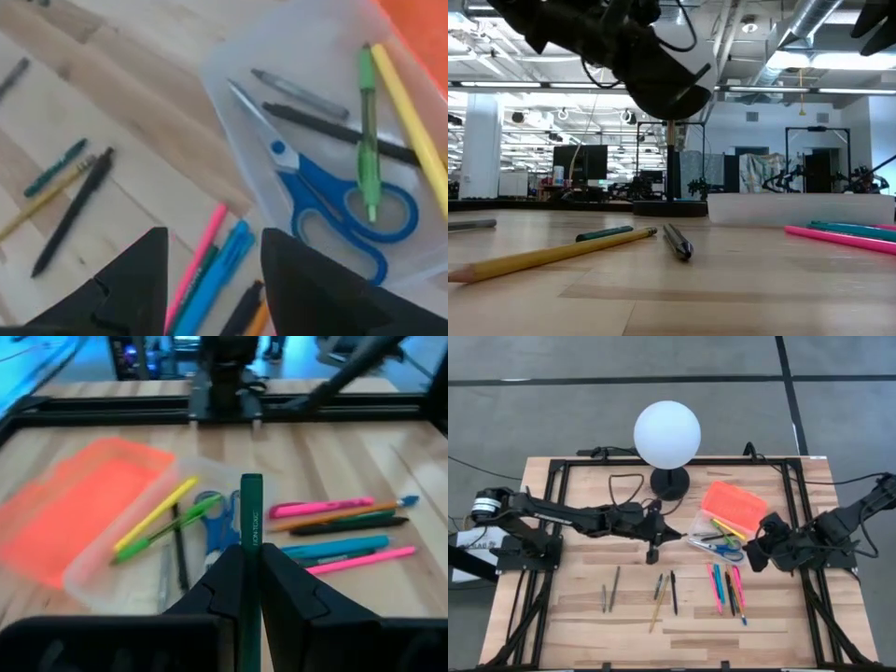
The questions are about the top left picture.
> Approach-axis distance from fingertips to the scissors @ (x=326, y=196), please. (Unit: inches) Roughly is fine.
7
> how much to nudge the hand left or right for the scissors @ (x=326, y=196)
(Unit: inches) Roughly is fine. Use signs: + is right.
4
